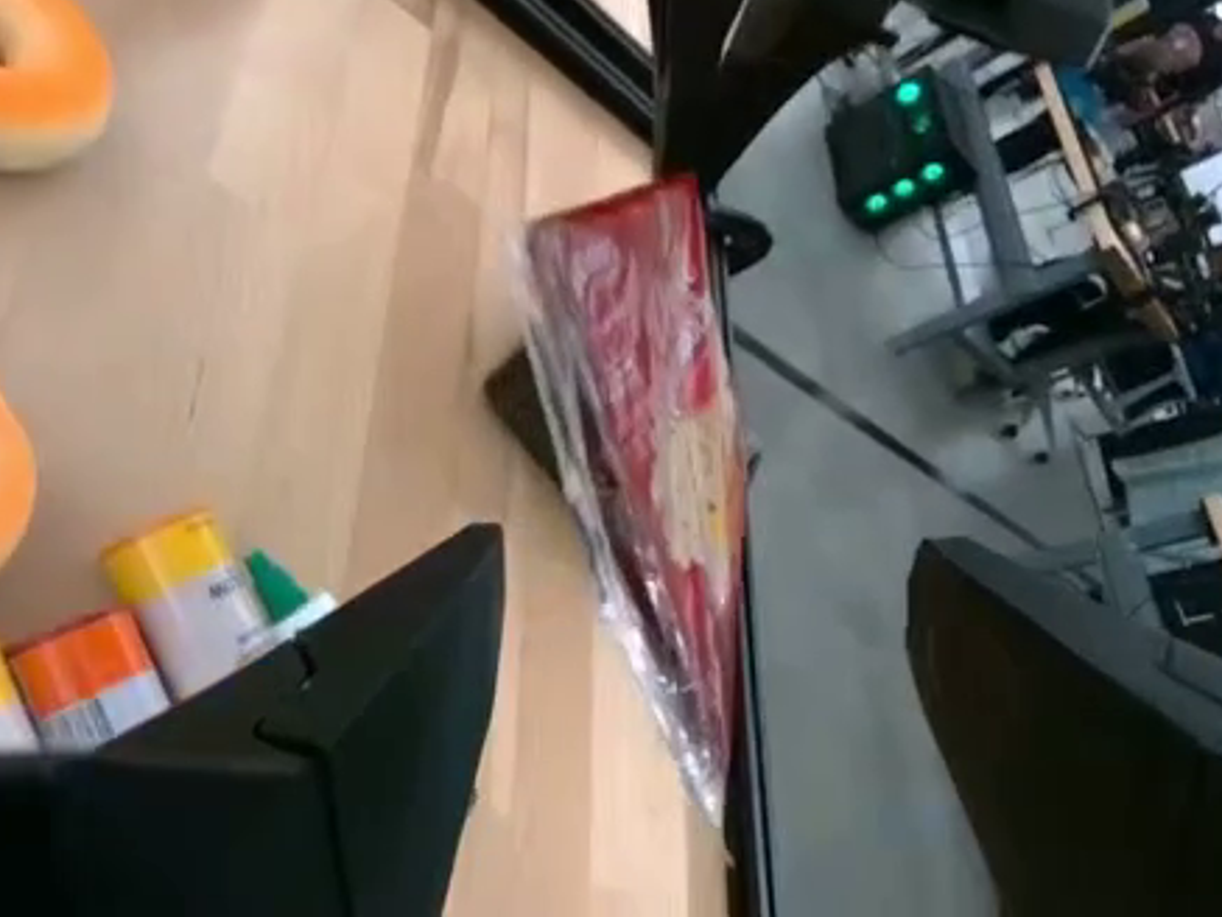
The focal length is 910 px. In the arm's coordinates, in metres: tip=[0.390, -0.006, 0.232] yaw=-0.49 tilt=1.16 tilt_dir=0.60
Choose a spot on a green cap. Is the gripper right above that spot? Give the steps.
Green cap: pixel (281, 594)
Spot straight below the gripper: (11, 810)
Gap right in the picture ≈ 0.051 m
Gap up in the picture ≈ 0.072 m
Picture right, in the arm's axes = (cos(yaw), sin(yaw)) = (cos(-0.49), sin(-0.49)) = (0.882, -0.471)
Picture up, in the arm's axes = (-sin(yaw), cos(yaw)) = (0.471, 0.882)
Move = gap right × picture right + gap up × picture up = 0.051 × (0.882, -0.471) + 0.072 × (0.471, 0.882) = (0.079, 0.039) m
Target = tip + move = (0.390, -0.006) + (0.079, 0.039) = (0.469, 0.033) m
Length of the move = √(0.079² + 0.039²) = 0.088 m
Lined up (within 0.02 m)? 0.088 ≥ 0.02, so no
